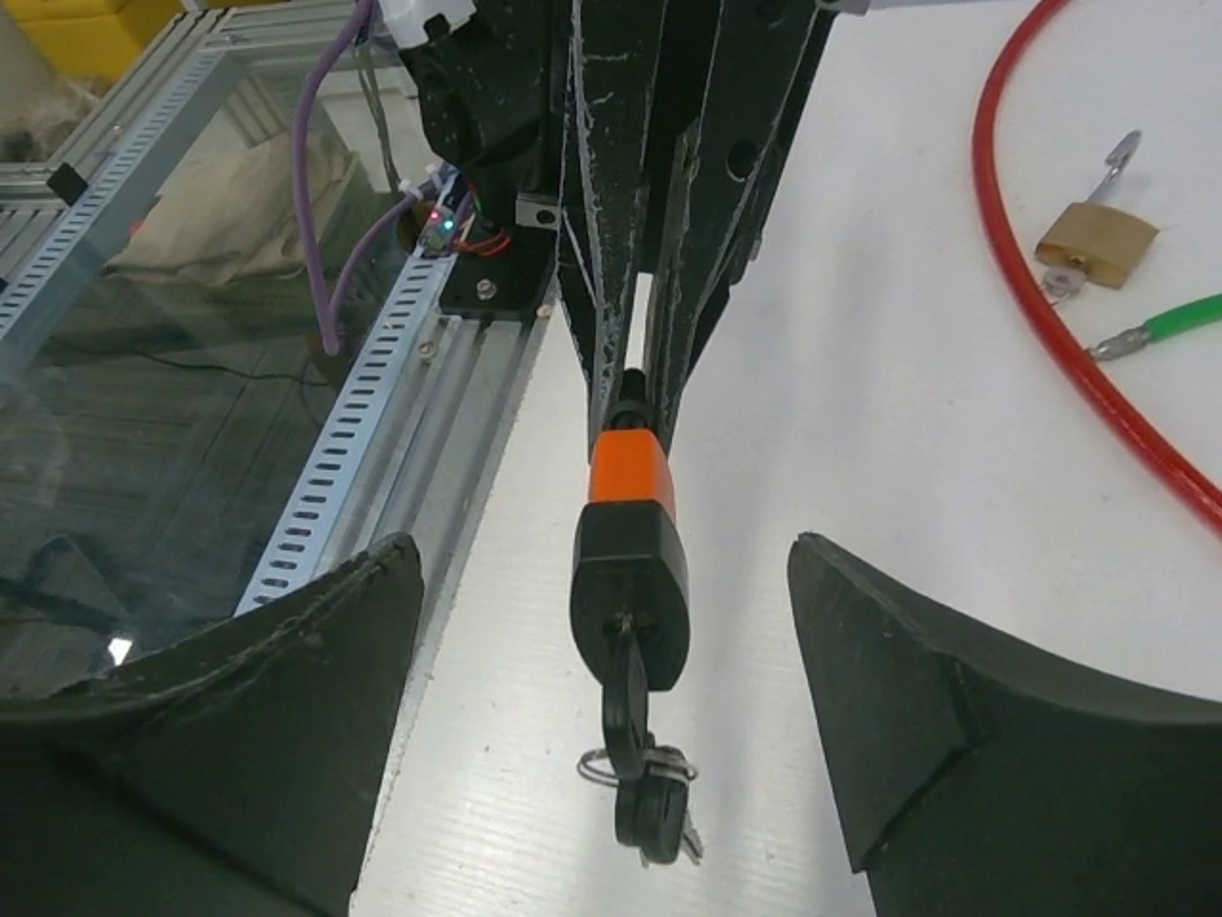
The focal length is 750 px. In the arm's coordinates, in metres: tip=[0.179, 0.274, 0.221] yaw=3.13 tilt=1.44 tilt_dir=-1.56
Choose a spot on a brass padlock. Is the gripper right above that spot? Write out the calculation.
Brass padlock: pixel (1096, 243)
Where the gripper would land: (606, 551)
Error right in the image ≈ 0.230 m
Error up in the image ≈ 0.249 m
Image right, in the arm's axes = (cos(yaw), sin(yaw)) = (cos(3.13), sin(3.13)) = (-1.000, 0.012)
Image up, in the arm's axes = (-sin(yaw), cos(yaw)) = (-0.012, -1.000)
Move = error right * image right + error up * image up = 0.230 * (-1.000, 0.012) + 0.249 * (-0.012, -1.000) = (-0.233, -0.246) m
Goal = tip + move = (0.179, 0.274) + (-0.233, -0.246) = (-0.054, 0.028) m
Distance to move = sqrt((-0.233)^2 + (-0.246)^2) = 0.339 m
Lined up (within 0.02 m)? 0.339 >= 0.02, so no
